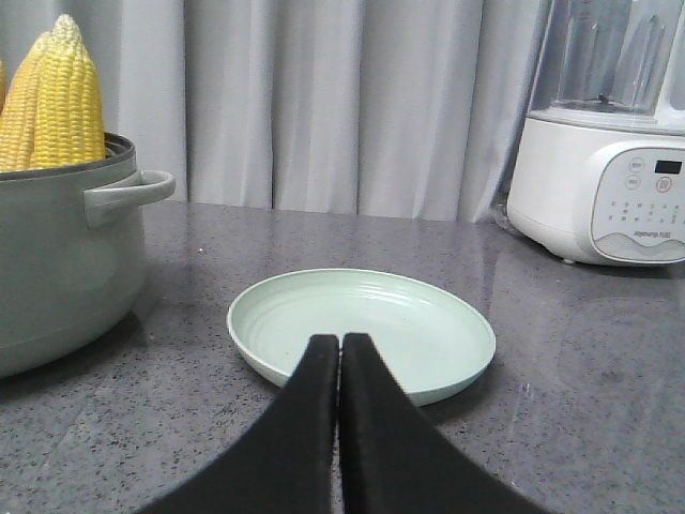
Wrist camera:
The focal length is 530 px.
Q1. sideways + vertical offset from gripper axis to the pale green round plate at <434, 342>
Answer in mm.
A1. Right 74 millimeters, down 151 millimeters

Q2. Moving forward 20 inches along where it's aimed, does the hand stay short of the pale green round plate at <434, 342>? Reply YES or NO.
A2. NO

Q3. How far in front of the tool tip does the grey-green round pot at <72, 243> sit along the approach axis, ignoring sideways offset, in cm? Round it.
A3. Approx. 20 centimeters

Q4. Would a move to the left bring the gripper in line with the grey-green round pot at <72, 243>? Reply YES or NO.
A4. YES

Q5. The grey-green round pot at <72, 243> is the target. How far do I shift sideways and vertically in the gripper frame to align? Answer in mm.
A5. Left 162 millimeters, down 47 millimeters

